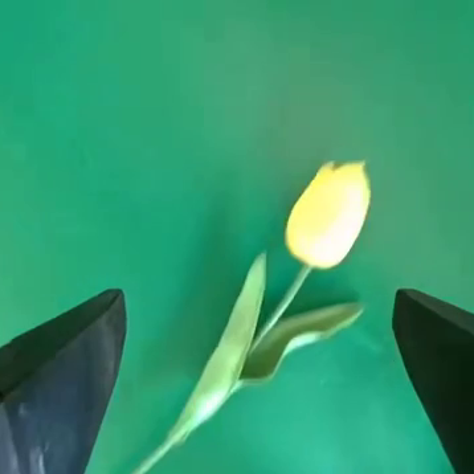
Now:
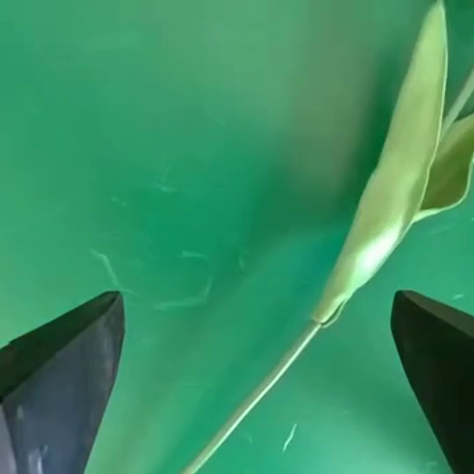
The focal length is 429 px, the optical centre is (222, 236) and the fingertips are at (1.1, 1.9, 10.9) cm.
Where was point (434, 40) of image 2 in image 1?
[256, 281]
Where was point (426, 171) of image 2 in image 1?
[243, 357]
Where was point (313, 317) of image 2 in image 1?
[165, 440]
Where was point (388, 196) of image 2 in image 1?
[221, 368]
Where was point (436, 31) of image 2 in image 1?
[257, 275]
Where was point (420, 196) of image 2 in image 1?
[238, 371]
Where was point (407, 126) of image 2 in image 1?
[234, 328]
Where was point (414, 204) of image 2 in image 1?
[235, 375]
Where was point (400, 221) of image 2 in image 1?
[227, 385]
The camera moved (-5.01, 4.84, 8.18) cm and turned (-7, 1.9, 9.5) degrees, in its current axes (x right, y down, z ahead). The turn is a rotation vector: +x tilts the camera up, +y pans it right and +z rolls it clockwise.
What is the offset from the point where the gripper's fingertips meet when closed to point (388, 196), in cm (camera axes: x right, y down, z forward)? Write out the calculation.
Same point in image 1: (221, 368)
Lens distortion: small
Without the rotation = (221, 368) rotated by (7, -1.9, -9.5) degrees = (224, 312)
Disparity in x = 224 - 388 = -164 px
Pixels from centre = 224 - 222 = 2 px
Depth = (focal length · move right - pixels from centre · move ahead) / disparity = (429 · (-5.01) - 2 · 8.18) / (-164) = (-2149.29 - 16.36) / (-164) = -2165.65 / (-164) = 13.2 cm
Right of the camera = (x - centre x) · depth / focal length = (388 - 222) · 13.2 / 429 = 5.1 cm
Down from the camera = (y - centre y) · depth / focal length = (196 - 236) · 13.2 / 429 = -1.2 cm
From the fingertips = (right, down, depth) - fingertips = (5.1, -1.2, 13.2) - (1.1, 1.9, 10.9) = (4.0, -3.1, 2.3) cm
If I closed now, would that point be between the fingertips? no
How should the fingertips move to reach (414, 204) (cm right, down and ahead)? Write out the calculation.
Same point in image 1: (235, 375)
Lens distortion: small
Without the rotation = (235, 375) rotated by (7, -1.9, -9.5) degrees = (238, 316)
Disparity in x = 238 - 414 = -176 px
Pixels from centre = 238 - 222 = 16 px
Depth = (focal length · move right - pixels from centre · move ahead) / disparity = (429 · (-5.01) - 16 · 8.18) / (-176) = (-2149.29 - 130.88) / (-176) = -2280.17 / (-176) = 13.0 cm
Right of the camera = (x - centre x) · depth / focal length = (414 - 222) · 13.0 / 429 = 5.8 cm
Down from the camera = (y - centre y) · depth / focal length = (204 - 236) · 13.0 / 429 = -1.0 cm
From the fingertips = (right, down, depth) - fingertips = (5.8, -1.0, 13.0) - (1.1, 1.9, 10.9) = (4.7, -2.9, 2.1) cm
If I closed now, would that point be between the fingertips? no
